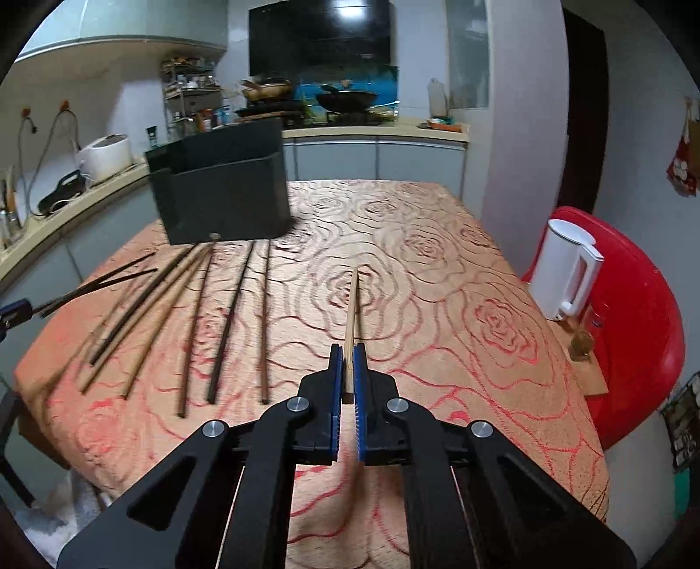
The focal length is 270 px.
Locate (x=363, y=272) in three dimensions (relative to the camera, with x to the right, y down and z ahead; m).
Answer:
(0.017, -0.015, 0.286)

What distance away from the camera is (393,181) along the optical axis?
574 mm

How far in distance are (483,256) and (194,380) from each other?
339mm

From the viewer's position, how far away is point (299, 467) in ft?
0.423

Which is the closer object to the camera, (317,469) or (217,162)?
(317,469)

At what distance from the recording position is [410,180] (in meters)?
1.093

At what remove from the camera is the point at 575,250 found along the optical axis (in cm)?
42.6

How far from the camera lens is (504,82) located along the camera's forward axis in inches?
22.15

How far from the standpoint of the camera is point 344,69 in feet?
4.027

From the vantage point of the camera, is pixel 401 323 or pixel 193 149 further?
pixel 193 149

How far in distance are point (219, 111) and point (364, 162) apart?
3.597 ft

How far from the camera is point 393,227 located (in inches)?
14.88

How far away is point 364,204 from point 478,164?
0.676 metres

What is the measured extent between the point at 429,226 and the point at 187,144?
0.390 m

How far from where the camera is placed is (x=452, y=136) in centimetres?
94.0

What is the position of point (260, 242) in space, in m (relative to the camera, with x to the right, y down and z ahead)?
(-0.118, -0.061, 0.352)

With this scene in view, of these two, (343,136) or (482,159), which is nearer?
(482,159)
